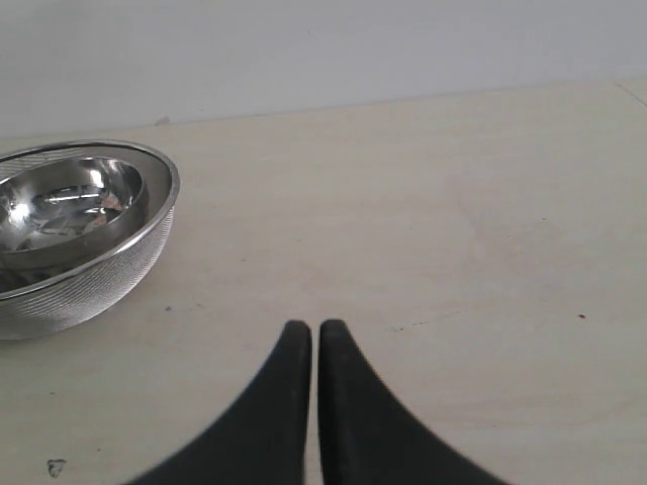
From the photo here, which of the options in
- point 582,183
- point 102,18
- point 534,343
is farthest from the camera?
point 102,18

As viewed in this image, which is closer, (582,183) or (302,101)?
(582,183)

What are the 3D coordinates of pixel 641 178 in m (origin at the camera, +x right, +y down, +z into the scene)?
(0.286, -0.038, 0.450)

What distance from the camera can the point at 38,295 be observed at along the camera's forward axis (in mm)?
303

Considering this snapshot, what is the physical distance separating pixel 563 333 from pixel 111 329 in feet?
1.016

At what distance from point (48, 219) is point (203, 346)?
197 mm

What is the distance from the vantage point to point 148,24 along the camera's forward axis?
1.938 ft

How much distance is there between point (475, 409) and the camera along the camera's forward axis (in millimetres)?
282

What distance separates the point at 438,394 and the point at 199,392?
0.476 ft

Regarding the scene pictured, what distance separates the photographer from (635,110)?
556mm

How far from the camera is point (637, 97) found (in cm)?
58.4

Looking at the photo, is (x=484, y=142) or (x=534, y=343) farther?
(x=484, y=142)

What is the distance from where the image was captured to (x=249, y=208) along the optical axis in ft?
1.567

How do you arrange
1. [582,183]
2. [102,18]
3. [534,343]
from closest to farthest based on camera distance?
1. [534,343]
2. [582,183]
3. [102,18]

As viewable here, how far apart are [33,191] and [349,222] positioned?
0.274 meters

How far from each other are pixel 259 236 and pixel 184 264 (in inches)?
2.63

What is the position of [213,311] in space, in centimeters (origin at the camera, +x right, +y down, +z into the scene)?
(-8.0, 6.7, 36.8)

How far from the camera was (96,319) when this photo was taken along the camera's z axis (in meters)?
0.375

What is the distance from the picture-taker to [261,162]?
551 mm

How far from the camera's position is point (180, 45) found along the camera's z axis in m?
0.605

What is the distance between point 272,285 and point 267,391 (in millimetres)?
307

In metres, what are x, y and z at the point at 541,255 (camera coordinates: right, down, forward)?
(0.166, 0.026, 0.381)

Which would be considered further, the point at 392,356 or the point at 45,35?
the point at 45,35
